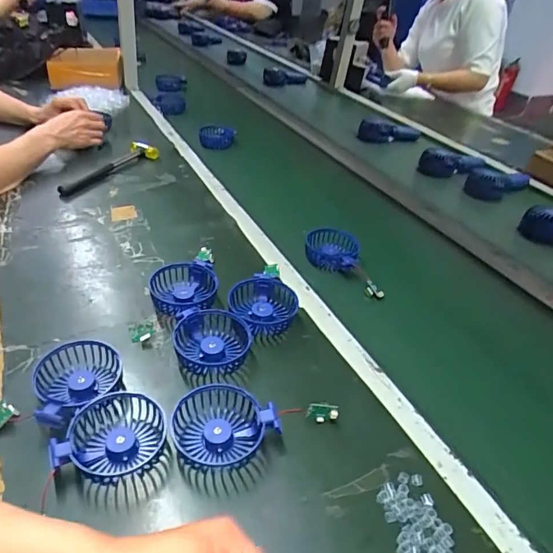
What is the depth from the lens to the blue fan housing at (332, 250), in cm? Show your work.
Edge pixels: (304, 250), (359, 250)
Actual size parallel to the image plane ≈ 9.2 cm
Size in the image = 359 - 304 = 55 px
Focal length ≈ 440 px
Distance = focal length · actual size / size in the image = 440 · 9.2 / 55 = 73.6 cm
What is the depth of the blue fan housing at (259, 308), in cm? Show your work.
Edge pixels: (239, 281), (286, 329)
Actual size parallel to the image plane ≈ 8.8 cm
Size in the image = √((286 - 239)² + (329 - 281)²) = 67 px
Distance = focal length · actual size / size in the image = 440 · 8.8 / 67 = 57.8 cm
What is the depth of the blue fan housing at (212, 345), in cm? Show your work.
Edge pixels: (173, 340), (252, 340)
Actual size parallel to the image plane ≈ 9.5 cm
Size in the image = 252 - 173 = 79 px
Distance = focal length · actual size / size in the image = 440 · 9.5 / 79 = 52.9 cm
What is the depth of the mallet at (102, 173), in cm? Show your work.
Edge pixels: (57, 189), (155, 147)
Actual size parallel to the image plane ≈ 21.6 cm
Size in the image = √((155 - 57)² + (189 - 147)²) = 107 px
Distance = focal length · actual size / size in the image = 440 · 21.6 / 107 = 88.8 cm
